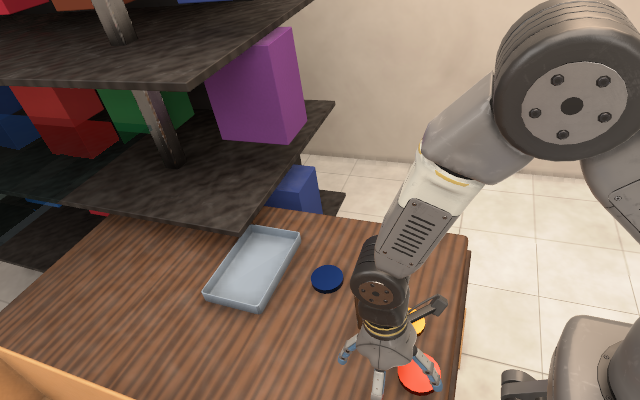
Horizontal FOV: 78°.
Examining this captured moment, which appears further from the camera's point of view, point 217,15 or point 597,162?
point 217,15

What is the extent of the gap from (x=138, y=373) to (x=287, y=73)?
70.8 cm

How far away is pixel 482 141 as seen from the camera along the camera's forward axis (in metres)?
0.290

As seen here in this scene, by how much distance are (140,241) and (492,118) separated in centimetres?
97.4

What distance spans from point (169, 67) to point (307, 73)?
1602 millimetres

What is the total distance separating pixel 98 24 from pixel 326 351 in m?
1.112

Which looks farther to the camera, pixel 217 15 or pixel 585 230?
pixel 585 230

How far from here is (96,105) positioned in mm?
1332

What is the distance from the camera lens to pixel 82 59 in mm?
879

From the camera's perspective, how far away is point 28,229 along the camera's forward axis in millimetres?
1699

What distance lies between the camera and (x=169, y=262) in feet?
3.151

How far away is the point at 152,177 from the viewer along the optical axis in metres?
1.125

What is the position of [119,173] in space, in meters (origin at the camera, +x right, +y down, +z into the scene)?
(-0.589, -0.078, 1.167)

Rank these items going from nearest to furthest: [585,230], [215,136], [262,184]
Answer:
[262,184]
[215,136]
[585,230]

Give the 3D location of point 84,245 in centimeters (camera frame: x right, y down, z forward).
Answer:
(-62.5, 12.1, 105.4)

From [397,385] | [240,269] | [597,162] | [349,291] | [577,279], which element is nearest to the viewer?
[597,162]

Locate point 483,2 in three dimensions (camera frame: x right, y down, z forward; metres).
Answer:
(0.719, -0.868, 1.747)

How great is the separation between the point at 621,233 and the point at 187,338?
188.5 centimetres

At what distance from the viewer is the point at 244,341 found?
30.01 inches

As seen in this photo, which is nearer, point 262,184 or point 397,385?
point 397,385

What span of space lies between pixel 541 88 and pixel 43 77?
36.16 inches

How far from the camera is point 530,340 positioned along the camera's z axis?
56.64 inches

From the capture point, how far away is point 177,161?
1.131m
